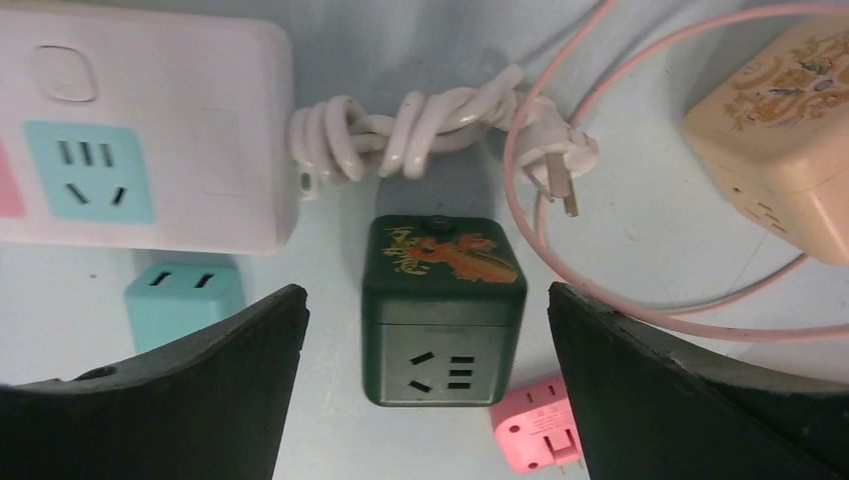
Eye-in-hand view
If one arm comes in from the left edge of the photo and another from the right, which arm is nearer to the white power strip, left or right? left
If the aim is to nudge the beige cube socket so it ends up further from the white power strip, should the gripper contact the beige cube socket on its left or right side from the camera's perspective? left
